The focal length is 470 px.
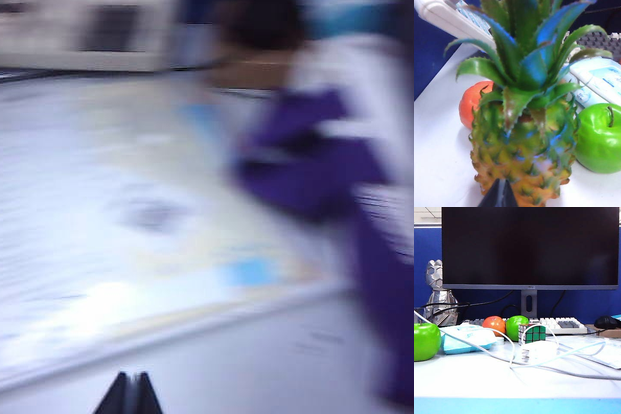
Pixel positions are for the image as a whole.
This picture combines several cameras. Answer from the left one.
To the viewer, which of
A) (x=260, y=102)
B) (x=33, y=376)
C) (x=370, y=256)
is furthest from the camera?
(x=260, y=102)

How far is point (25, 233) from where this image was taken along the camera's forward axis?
0.923ft

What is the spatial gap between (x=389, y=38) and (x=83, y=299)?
0.964 feet

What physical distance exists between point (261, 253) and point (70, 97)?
0.777 ft

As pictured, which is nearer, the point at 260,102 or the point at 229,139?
the point at 229,139

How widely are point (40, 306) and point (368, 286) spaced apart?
0.553 feet

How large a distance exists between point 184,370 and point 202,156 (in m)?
0.17

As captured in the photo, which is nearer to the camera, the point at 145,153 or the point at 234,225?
the point at 234,225

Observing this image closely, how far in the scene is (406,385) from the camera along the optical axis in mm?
217

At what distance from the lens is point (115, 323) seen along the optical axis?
0.24 meters

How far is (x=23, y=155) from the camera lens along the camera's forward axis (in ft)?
1.12

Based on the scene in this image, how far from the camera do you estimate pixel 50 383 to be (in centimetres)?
22.0

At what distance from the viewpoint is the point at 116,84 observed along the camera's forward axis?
432 millimetres

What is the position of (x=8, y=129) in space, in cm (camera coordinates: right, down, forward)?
(-15.8, -6.2, 37.0)

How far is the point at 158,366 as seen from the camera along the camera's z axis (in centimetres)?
23.0

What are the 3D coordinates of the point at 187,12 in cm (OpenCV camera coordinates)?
(-2.4, -23.9, 57.8)

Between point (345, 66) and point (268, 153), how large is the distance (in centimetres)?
8.5

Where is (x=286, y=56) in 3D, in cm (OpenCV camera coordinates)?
(7.4, -14.1, 45.1)

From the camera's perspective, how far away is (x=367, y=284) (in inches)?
9.80

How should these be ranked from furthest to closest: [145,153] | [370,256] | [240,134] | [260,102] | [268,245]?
[260,102], [240,134], [145,153], [268,245], [370,256]

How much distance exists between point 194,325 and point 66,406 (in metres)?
0.07

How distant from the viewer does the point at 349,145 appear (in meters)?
0.28

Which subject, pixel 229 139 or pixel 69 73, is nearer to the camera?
pixel 229 139
